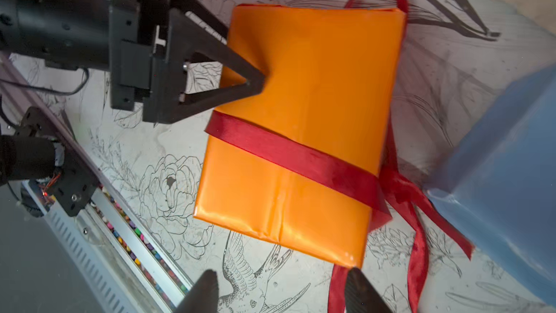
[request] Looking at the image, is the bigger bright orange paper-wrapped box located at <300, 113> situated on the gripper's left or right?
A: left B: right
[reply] B
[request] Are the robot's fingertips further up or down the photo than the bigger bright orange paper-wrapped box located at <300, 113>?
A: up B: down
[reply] B
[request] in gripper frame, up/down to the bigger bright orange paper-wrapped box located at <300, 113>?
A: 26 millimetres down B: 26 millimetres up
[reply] B
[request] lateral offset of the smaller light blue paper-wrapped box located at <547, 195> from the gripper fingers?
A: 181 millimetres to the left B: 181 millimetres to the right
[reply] B
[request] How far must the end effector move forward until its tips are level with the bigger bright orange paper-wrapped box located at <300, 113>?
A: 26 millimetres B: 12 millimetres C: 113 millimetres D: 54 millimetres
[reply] C
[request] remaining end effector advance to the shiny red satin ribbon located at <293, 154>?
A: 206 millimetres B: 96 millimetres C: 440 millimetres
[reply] B
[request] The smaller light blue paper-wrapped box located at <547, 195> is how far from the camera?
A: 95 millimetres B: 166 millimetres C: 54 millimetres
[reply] B
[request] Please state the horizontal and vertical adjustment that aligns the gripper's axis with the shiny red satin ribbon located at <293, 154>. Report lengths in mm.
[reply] 8 millimetres to the right / 2 millimetres up
